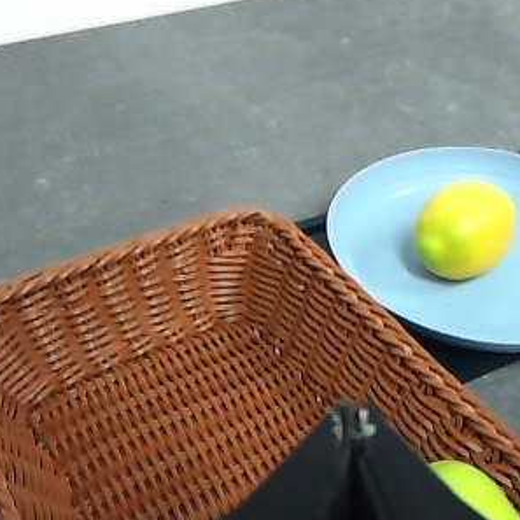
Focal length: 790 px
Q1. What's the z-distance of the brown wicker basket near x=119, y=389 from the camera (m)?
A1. about 0.409 m

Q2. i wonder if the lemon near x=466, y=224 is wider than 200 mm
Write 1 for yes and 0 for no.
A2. 0

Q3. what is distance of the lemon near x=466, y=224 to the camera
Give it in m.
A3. about 0.471 m

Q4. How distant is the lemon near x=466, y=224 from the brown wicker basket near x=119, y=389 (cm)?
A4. about 21.6 cm

